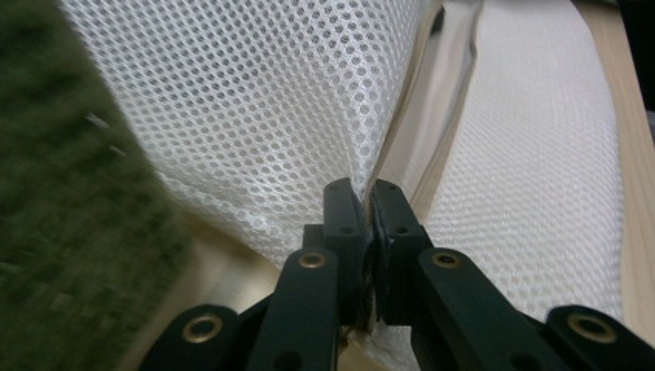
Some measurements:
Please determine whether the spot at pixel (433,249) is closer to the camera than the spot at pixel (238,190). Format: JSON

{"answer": true}

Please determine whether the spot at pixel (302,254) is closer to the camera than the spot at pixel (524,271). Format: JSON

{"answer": true}

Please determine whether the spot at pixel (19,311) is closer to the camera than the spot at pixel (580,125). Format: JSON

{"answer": true}

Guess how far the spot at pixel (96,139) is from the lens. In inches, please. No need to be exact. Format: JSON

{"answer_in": 3}

